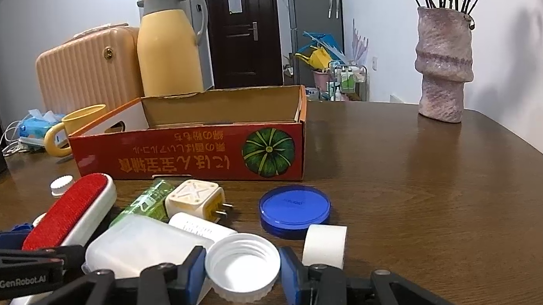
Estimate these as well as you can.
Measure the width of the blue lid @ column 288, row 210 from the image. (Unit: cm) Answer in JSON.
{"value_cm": 6.3}
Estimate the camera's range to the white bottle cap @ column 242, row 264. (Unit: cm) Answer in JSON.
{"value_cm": 13.5}
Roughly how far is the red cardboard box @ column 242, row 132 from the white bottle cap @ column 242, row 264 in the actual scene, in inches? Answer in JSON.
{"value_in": 7.9}
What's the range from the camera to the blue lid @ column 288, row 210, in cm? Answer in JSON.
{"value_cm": 26.2}
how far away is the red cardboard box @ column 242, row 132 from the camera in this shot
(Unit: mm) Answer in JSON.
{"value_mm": 312}
